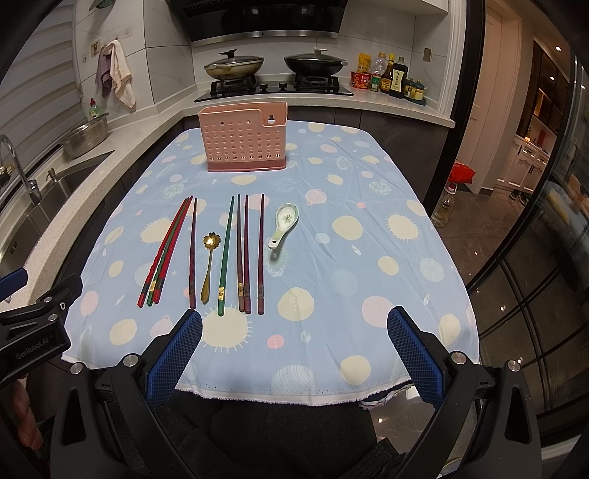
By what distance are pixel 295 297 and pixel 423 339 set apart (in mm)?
213

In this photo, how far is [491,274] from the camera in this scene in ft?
2.57

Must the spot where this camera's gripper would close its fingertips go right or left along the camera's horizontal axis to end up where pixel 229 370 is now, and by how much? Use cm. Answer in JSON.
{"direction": "left", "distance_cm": 7.4}

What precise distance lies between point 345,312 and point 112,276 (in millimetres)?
369

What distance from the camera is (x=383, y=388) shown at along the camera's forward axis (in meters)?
0.20

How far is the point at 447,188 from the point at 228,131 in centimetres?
145.5

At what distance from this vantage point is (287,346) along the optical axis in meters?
0.24

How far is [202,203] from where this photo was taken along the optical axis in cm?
40.6

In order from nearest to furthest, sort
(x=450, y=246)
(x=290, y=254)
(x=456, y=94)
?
(x=290, y=254)
(x=456, y=94)
(x=450, y=246)

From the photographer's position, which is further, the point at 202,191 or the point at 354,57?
the point at 354,57

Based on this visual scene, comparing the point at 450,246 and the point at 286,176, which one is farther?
the point at 450,246

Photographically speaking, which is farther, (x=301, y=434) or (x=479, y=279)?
(x=479, y=279)

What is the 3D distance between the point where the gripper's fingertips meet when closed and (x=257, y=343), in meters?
0.14

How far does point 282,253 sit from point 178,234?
0.18 meters

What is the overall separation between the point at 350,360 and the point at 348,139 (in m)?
0.60

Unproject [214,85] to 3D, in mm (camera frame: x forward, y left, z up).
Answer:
(898, 419, 830)

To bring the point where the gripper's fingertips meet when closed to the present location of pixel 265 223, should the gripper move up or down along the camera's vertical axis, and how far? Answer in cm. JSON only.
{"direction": "up", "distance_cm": 7.7}

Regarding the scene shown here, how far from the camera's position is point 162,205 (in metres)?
0.40

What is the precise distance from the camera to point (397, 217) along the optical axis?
0.39 m

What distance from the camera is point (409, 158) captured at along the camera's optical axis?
1.03 meters

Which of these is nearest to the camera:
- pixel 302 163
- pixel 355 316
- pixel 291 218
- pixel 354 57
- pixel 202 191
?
pixel 355 316

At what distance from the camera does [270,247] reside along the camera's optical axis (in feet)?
1.06

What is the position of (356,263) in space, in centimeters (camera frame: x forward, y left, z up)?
(32.0, -8.7, -2.2)

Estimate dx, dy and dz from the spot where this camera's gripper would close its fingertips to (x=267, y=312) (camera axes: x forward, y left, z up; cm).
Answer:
(13.8, 3.6, -4.2)

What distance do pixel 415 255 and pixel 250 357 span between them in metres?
0.29

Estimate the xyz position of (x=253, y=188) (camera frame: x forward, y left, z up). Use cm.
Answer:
(43.5, 8.3, 11.7)

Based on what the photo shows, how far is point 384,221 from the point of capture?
38.3 cm
